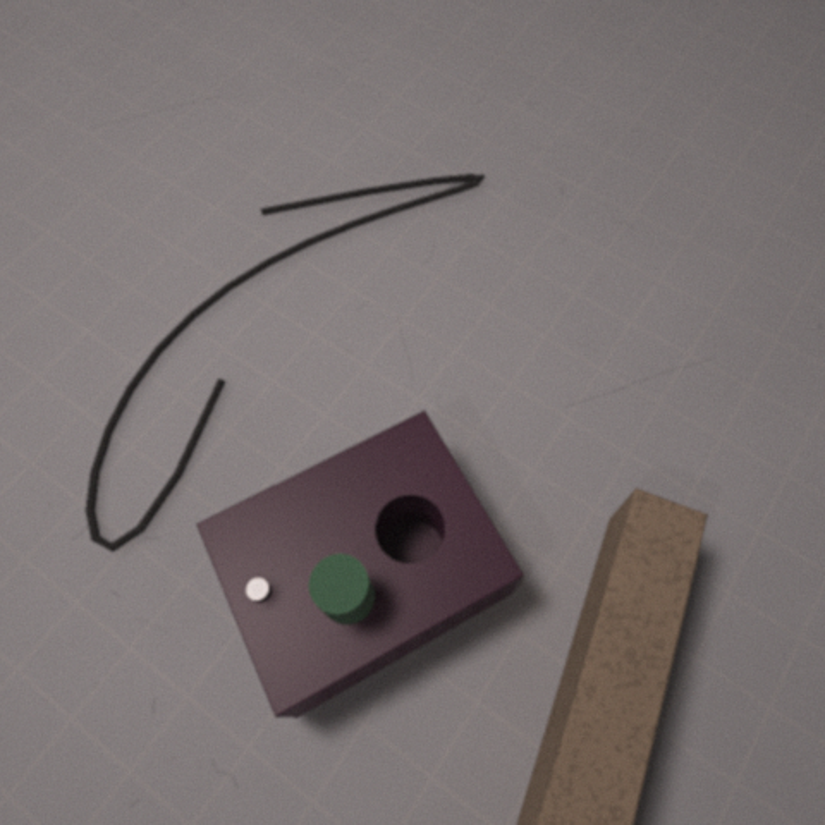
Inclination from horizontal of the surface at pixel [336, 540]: 0 degrees
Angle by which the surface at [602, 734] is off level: 0 degrees
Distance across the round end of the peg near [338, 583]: 0.02 m
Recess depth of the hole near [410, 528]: 0.04 m
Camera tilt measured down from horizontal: 65 degrees
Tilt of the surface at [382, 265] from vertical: 90 degrees
